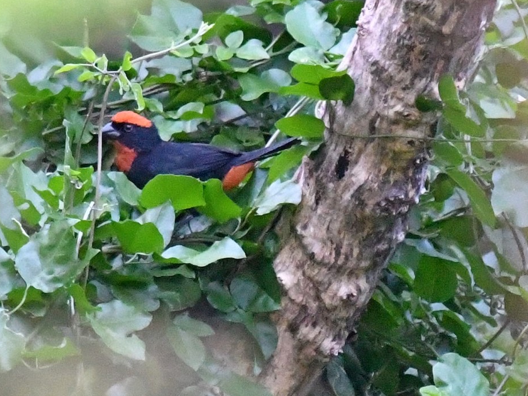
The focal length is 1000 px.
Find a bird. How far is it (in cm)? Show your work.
Position in the image: (177, 155)
Edge pixels: (103, 136), (299, 140)
Apparent size = √((299 − 103)² + (140 − 136)²) = 196 px
Actual size ≈ 20.4 cm
Depth = focal length × actual size / apparent size = 1000 × 20.4 / 196 = 104.1 cm
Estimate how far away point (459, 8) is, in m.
0.693
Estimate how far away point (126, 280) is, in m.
0.736
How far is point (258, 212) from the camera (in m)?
0.759
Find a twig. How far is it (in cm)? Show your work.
Position in the image: (99, 170)
Edge pixels: (85, 285), (112, 77)
Apparent size = √((112 − 85)² + (285 − 77)²) = 210 px
Actual size ≈ 15.1 cm
Depth = focal length × actual size / apparent size = 1000 × 15.1 / 210 = 71.9 cm
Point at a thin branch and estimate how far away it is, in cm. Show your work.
Position in the image: (176, 46)
Edge pixels: (131, 63), (213, 27)
Apparent size = √((213 − 131)² + (63 − 27)²) = 90 px
Actual size ≈ 7.4 cm
Depth = focal length × actual size / apparent size = 1000 × 7.4 / 90 = 82.2 cm
